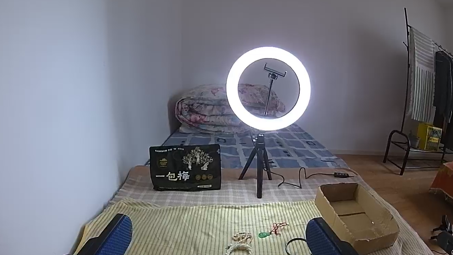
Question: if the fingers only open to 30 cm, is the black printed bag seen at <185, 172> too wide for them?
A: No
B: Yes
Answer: A

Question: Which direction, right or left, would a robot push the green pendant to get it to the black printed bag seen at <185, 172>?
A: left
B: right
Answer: A

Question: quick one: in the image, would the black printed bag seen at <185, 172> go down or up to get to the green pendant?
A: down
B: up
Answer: A

